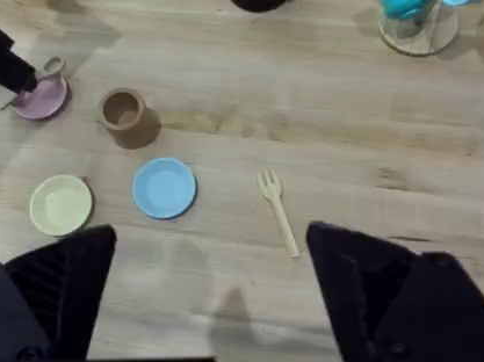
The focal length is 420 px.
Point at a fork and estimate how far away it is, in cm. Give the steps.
Position in the image: (269, 185)
Edge pixels: (264, 170), (298, 255)
Span in the image = √((298 - 264)² + (255 - 170)²) = 92 px
True span ≈ 11.2 cm
Depth = focal length · true span / span in the image = 420 · 11.2 / 92 = 51.1 cm
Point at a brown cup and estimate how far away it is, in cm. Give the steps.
Position in the image: (130, 122)
Edge pixels: (107, 94), (149, 143)
Span in the image = √((149 - 107)² + (143 - 94)²) = 65 px
True span ≈ 7.9 cm
Depth = focal length · true span / span in the image = 420 · 7.9 / 65 = 51.0 cm
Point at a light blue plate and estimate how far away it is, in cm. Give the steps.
Position in the image: (164, 183)
Edge pixels: (142, 210), (186, 166)
Span in the image = √((186 - 142)² + (210 - 166)²) = 62 px
True span ≈ 7.7 cm
Depth = focal length · true span / span in the image = 420 · 7.7 / 62 = 52.2 cm
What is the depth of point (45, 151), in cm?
56.7
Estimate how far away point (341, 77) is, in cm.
55.5
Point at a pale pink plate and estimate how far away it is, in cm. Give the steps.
Position in the image: (37, 103)
Edge pixels: (21, 116), (66, 83)
Span in the image = √((66 - 21)² + (116 - 83)²) = 56 px
True span ≈ 7.5 cm
Depth = focal length · true span / span in the image = 420 · 7.5 / 56 = 56.2 cm
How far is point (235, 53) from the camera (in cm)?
58.1
